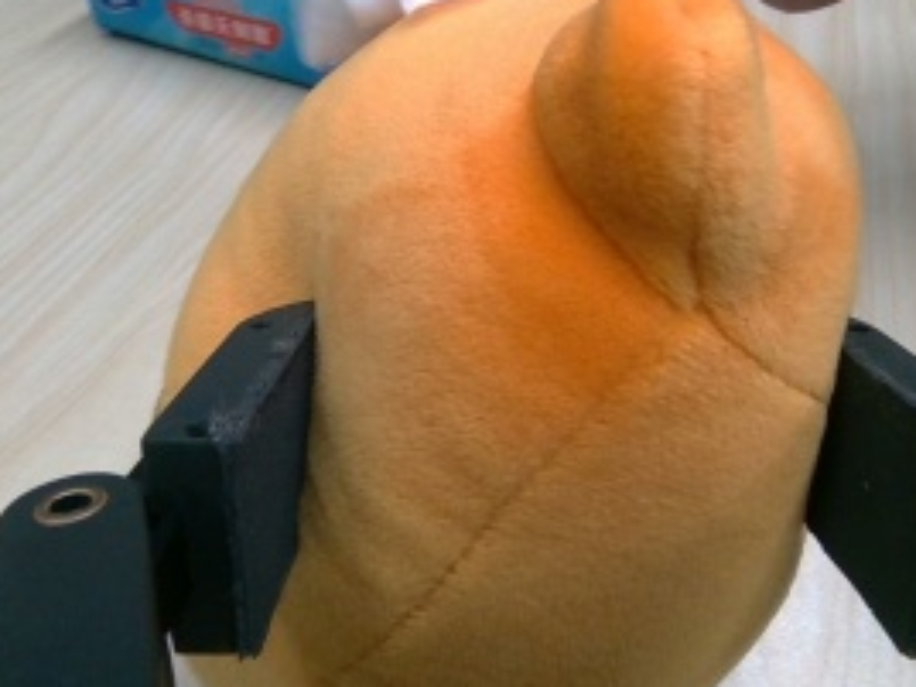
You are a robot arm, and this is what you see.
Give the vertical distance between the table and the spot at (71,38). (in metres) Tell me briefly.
It's 0.000 m up.

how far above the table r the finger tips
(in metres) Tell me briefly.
The tips are 0.076 m up.

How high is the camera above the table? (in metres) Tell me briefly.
It's 0.162 m up.

